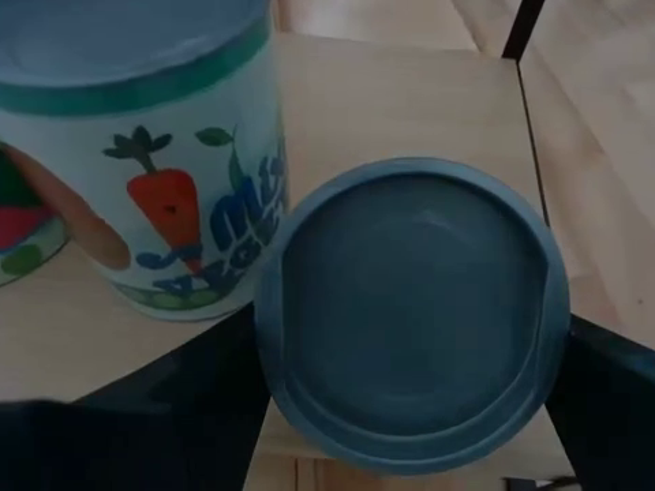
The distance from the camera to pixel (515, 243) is 0.09 metres.
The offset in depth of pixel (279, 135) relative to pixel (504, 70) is -0.10 metres.
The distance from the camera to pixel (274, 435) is 0.12 metres.
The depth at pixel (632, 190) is 0.23 metres.
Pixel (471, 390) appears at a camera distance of 0.09 metres.
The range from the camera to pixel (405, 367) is 0.10 metres.
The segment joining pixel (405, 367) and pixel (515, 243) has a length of 0.04 metres.
